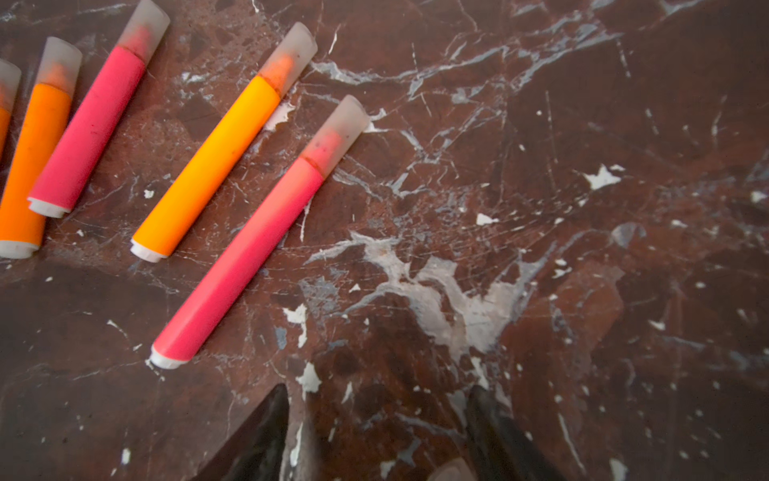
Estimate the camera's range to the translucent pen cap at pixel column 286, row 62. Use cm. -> 14.0 cm
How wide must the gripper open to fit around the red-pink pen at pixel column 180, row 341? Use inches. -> 0.6 in
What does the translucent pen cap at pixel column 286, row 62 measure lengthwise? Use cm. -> 3.4 cm
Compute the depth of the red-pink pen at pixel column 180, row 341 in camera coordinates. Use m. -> 0.108 m
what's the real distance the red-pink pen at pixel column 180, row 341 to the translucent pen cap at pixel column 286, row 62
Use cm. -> 13.2 cm
